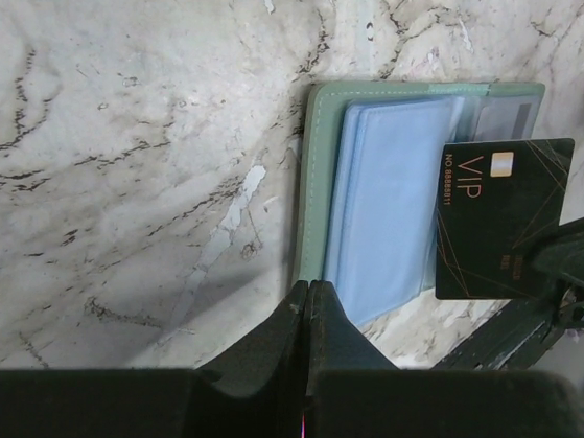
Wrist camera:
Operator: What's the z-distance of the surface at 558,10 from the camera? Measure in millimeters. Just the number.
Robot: 218
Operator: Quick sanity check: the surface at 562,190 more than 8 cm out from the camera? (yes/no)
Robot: Yes.
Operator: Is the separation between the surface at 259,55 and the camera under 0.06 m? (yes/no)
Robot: No.
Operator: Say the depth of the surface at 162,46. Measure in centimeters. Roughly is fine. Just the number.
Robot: 11
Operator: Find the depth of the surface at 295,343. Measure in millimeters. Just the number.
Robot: 94
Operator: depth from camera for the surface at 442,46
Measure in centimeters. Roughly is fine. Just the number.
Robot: 17
